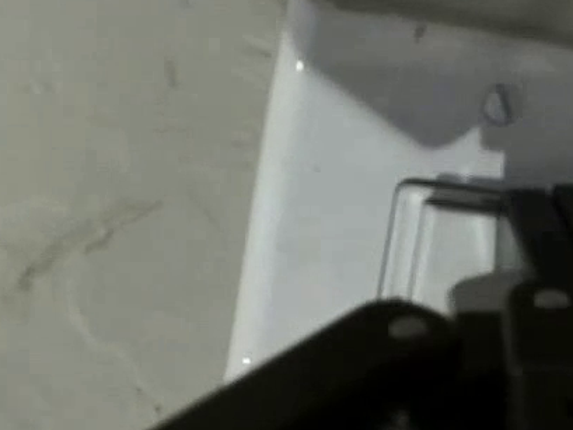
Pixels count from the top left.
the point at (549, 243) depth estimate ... 14 centimeters
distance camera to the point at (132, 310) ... 17 centimeters
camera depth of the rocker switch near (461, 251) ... 18 centimeters
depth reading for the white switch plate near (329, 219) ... 17 centimeters
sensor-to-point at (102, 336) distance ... 17 centimeters
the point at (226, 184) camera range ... 17 centimeters
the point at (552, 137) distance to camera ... 18 centimeters
